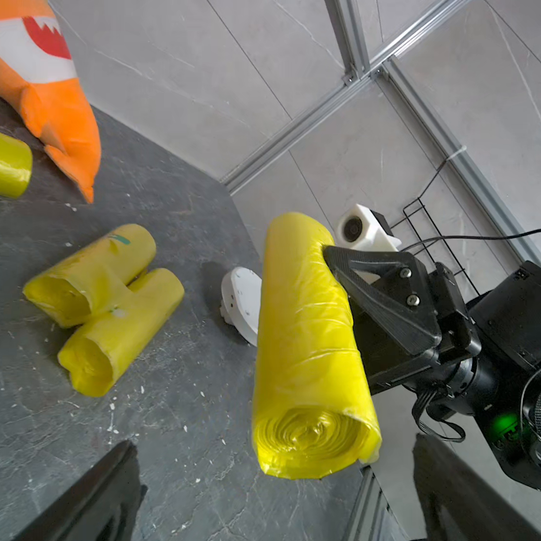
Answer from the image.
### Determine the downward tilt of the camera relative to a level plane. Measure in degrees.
19 degrees.

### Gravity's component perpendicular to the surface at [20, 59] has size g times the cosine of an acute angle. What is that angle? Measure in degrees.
61 degrees.

